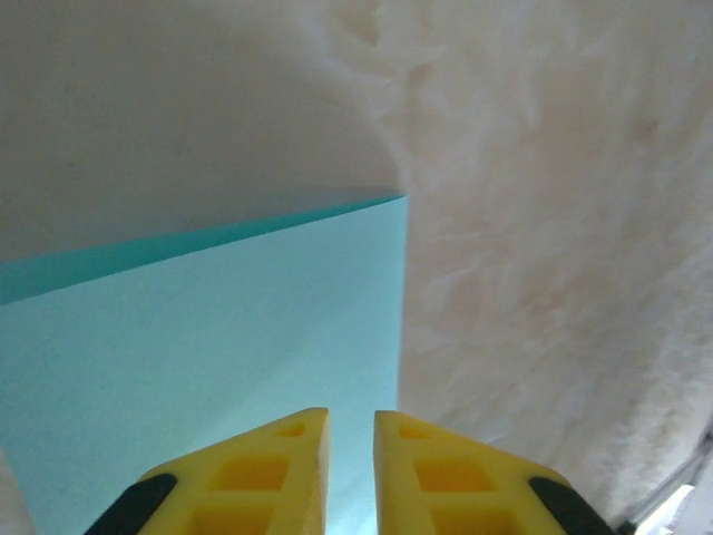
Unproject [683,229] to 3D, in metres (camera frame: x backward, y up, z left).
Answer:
(-0.247, 0.024, -0.191)

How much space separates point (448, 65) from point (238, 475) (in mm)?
107

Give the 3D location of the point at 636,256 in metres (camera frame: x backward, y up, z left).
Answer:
(-0.225, 0.007, -0.149)

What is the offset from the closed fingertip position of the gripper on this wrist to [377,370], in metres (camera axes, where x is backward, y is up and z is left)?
(-0.040, 0.004, -0.008)

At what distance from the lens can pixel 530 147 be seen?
5.74 inches

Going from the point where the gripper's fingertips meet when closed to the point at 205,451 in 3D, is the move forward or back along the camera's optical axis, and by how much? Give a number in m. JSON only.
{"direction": "back", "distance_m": 0.023}

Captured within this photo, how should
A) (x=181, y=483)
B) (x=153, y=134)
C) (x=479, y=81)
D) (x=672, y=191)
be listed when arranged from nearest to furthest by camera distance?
1. (x=181, y=483)
2. (x=153, y=134)
3. (x=479, y=81)
4. (x=672, y=191)

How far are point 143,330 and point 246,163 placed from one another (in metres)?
0.042

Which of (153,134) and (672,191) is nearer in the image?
(153,134)

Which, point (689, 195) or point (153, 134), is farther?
point (689, 195)

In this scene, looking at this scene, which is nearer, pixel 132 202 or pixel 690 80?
pixel 132 202

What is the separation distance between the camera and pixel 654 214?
0.219 metres

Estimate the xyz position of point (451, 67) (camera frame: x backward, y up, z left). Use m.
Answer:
(-0.115, 0.054, -0.027)

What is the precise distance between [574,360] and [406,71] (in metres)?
0.185

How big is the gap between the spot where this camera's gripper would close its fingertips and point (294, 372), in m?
0.030

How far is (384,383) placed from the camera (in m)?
0.141

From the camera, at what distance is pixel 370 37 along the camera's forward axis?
0.100 m

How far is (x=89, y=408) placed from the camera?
92mm

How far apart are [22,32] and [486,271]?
5.45 inches

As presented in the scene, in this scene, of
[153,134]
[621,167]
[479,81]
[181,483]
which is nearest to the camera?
[181,483]

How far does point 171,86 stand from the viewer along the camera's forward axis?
81 millimetres

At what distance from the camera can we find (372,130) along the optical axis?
109mm

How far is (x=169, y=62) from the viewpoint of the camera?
8.0 centimetres

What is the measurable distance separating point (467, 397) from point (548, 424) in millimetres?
91

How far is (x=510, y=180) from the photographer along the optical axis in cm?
14.6

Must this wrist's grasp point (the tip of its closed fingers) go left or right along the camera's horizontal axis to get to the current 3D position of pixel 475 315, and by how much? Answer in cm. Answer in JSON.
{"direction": "right", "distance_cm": 4.6}

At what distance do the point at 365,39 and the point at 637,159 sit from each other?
152mm
